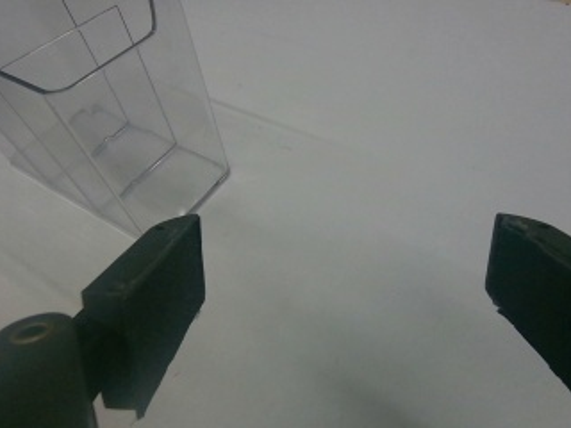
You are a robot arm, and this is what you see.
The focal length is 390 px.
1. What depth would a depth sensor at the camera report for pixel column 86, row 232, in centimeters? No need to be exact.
It's about 20 cm away.
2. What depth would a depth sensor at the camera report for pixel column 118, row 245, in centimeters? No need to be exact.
I'd say 20 cm.
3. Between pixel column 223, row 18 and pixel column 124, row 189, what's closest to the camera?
Pixel column 124, row 189, I think.
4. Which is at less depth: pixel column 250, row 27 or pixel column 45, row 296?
Pixel column 45, row 296 is closer.
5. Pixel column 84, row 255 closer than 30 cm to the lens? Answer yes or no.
yes
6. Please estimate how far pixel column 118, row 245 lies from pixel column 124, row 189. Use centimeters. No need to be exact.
Close to 4 cm.
